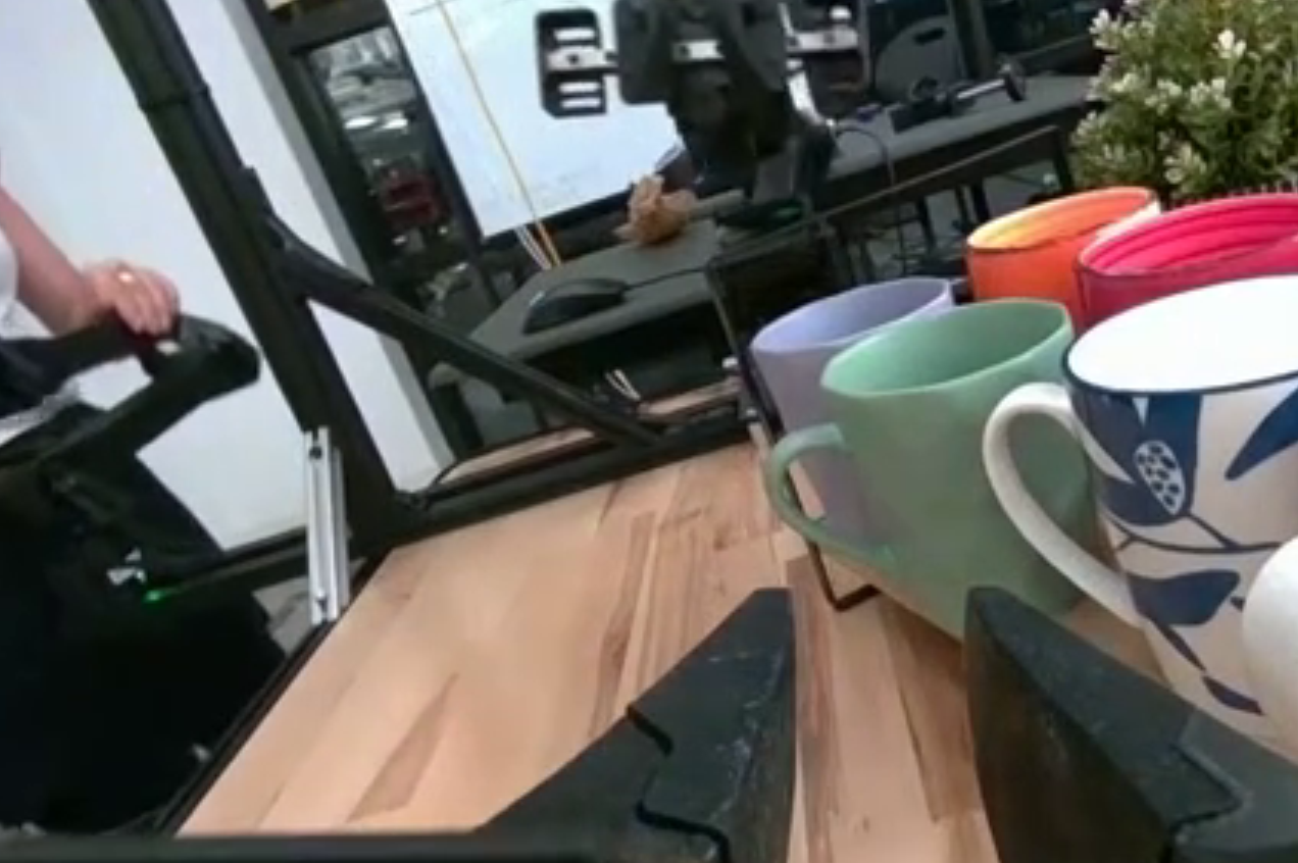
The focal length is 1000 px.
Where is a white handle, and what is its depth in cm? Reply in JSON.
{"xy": [1039, 396], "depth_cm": 28.1}
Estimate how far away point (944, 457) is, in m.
0.318
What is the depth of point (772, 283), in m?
0.703
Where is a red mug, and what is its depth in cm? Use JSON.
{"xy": [1201, 237], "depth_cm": 38.1}
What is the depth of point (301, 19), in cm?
300.5
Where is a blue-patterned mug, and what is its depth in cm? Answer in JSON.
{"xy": [1195, 399], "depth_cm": 22.5}
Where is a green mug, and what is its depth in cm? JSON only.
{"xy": [922, 475], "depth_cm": 32.6}
